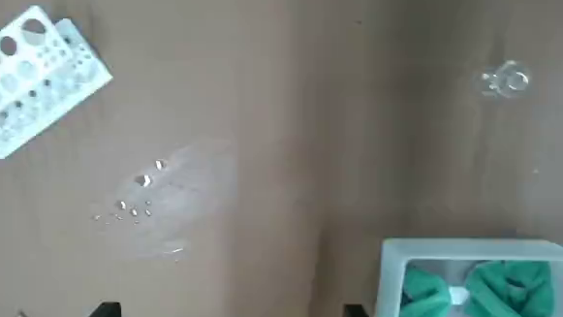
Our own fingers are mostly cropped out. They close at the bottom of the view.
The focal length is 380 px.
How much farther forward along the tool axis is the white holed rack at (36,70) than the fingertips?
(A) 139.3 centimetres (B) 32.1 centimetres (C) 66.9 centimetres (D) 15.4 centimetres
B

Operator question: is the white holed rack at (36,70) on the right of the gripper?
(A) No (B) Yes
A

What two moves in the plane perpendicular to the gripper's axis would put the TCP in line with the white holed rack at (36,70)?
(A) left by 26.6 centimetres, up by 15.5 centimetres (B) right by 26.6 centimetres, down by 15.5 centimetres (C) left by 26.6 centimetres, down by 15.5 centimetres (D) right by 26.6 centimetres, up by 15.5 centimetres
A

